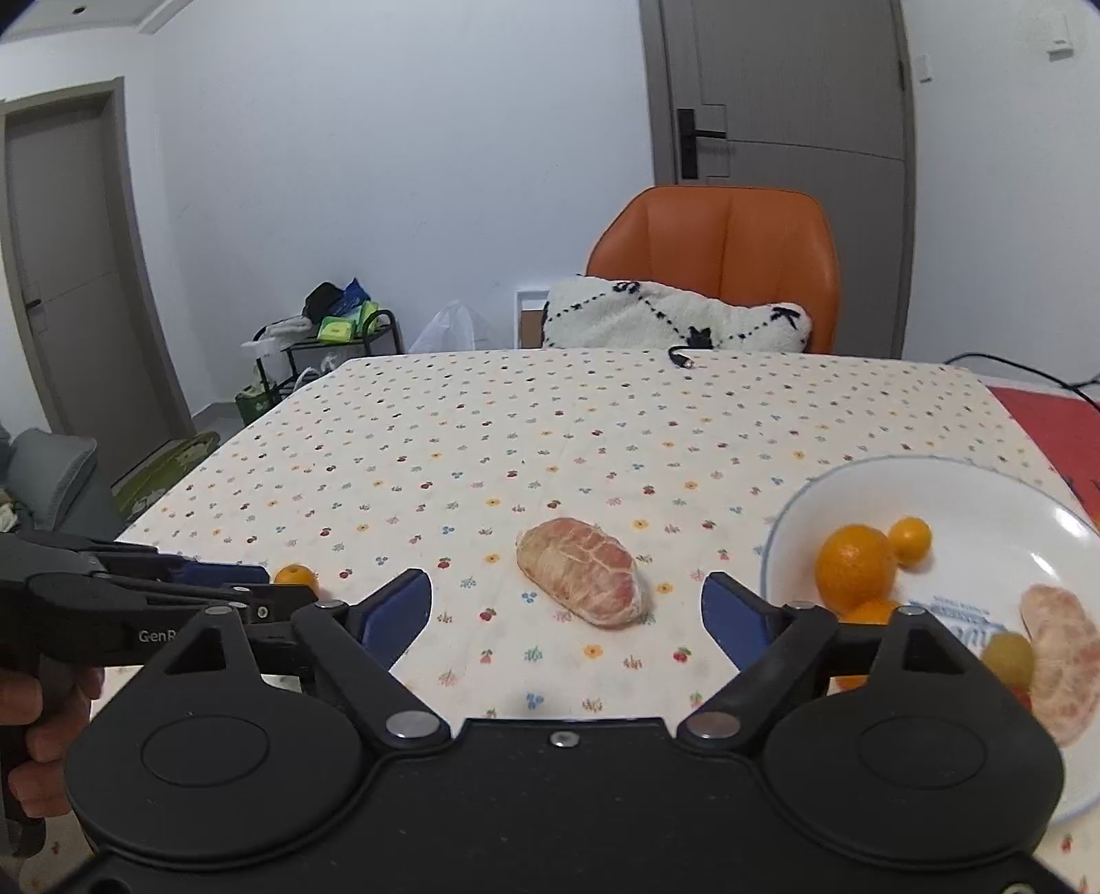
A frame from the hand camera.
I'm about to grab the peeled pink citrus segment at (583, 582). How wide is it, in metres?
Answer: Roughly 0.039 metres.
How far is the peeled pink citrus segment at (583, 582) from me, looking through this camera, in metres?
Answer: It's 0.224 metres away.
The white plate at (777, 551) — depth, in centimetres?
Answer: Estimated at 19.2 centimetres.
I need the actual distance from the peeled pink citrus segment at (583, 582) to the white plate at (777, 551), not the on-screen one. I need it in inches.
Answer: Estimated: 3.4 inches.
